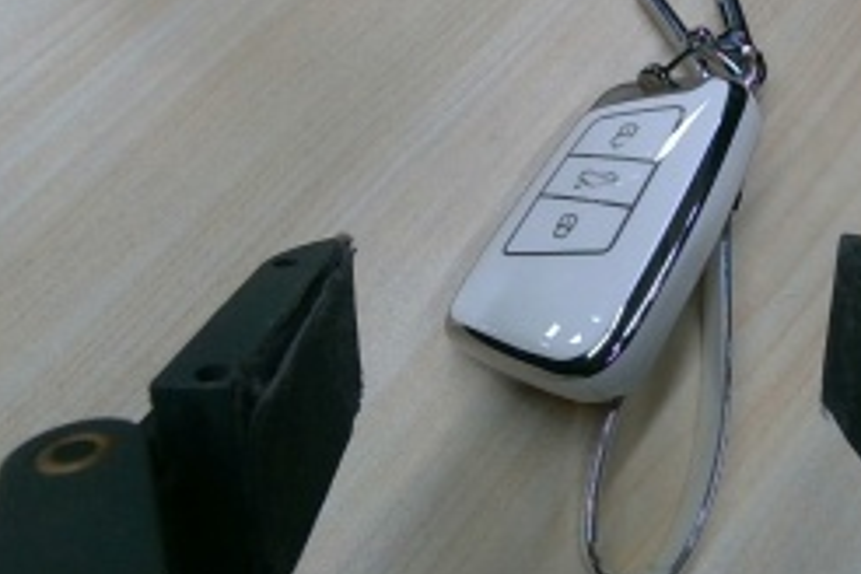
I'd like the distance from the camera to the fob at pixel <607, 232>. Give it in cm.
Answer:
13.5 centimeters
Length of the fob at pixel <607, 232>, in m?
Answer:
0.063 meters
